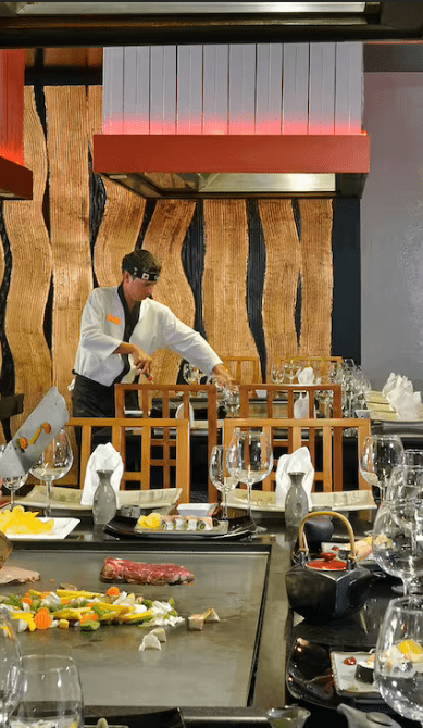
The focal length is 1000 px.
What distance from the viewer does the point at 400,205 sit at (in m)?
7.23

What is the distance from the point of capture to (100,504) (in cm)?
248

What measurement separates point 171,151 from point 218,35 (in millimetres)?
3347

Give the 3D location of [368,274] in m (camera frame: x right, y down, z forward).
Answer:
(1.14, -0.65, 7.26)

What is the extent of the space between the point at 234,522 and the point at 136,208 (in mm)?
5030

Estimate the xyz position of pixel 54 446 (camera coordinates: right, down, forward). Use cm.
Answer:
(-40, 21, 252)

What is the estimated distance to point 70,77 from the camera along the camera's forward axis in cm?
712

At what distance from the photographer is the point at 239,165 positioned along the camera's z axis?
511 centimetres

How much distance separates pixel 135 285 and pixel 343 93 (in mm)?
1587

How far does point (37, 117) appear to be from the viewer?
7148 millimetres

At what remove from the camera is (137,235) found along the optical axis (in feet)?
23.7

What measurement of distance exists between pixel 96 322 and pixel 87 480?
3.16m

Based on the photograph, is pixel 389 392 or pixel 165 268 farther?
pixel 165 268

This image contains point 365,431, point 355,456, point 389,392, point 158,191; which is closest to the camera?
point 365,431

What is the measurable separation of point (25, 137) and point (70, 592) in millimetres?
5791

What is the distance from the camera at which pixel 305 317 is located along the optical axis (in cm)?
727

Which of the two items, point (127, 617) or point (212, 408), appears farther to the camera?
point (212, 408)

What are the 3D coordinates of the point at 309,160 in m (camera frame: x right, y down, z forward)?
(0.50, -1.04, 5.08)

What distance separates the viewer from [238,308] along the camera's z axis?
728 centimetres

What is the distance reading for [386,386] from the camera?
5914 millimetres

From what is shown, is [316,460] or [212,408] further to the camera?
[316,460]

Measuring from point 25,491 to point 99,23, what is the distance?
5.20 meters

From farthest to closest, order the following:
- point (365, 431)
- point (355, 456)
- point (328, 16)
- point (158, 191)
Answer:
1. point (158, 191)
2. point (355, 456)
3. point (365, 431)
4. point (328, 16)
